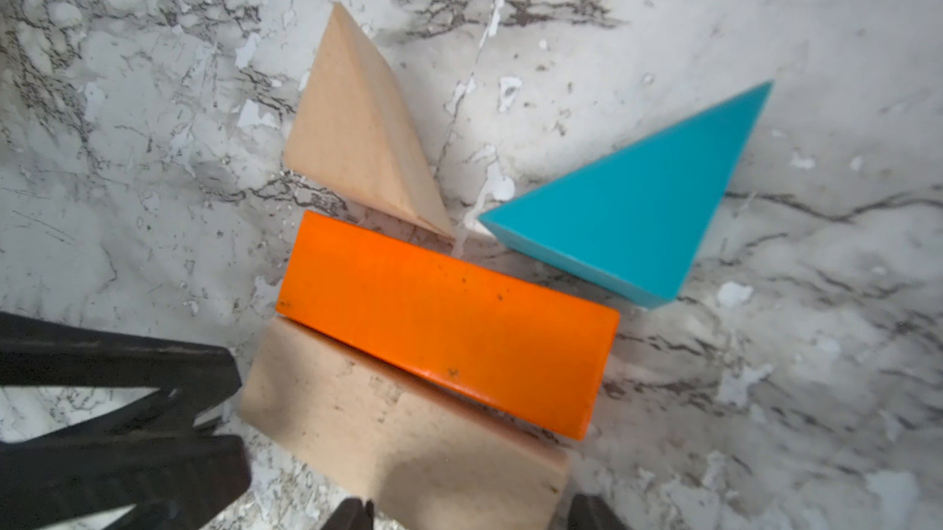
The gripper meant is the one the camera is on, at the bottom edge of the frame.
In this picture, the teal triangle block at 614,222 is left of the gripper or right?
Right
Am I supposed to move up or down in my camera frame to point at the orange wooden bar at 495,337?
Up
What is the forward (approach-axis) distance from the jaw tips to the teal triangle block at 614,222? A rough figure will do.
11 mm
